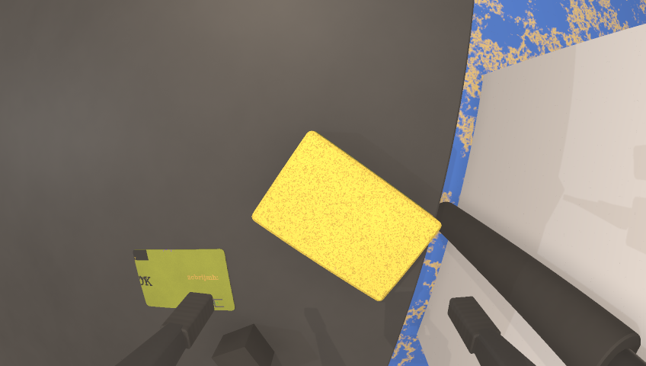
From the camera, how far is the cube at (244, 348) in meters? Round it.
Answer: 0.21
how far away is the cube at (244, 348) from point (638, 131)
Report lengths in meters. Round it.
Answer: 0.53
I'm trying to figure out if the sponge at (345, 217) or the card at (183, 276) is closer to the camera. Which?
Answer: sponge
